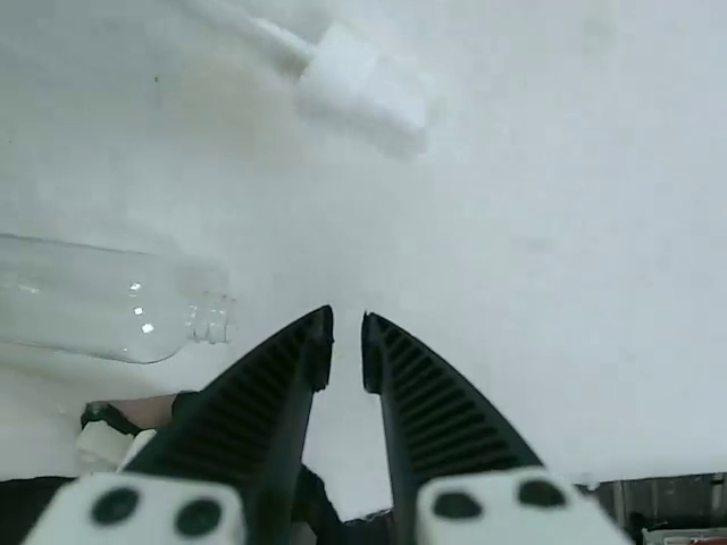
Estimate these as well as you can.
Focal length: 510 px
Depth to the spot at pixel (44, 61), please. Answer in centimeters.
The depth is 17.8 cm.

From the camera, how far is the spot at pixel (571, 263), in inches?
I'd estimate 7.9 in.

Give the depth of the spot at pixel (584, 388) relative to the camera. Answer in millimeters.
Maybe 235 mm.

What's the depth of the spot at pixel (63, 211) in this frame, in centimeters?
I'd estimate 20.6 cm.

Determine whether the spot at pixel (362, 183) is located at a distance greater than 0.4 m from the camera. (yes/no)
No.

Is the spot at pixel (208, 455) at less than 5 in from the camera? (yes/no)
Yes.

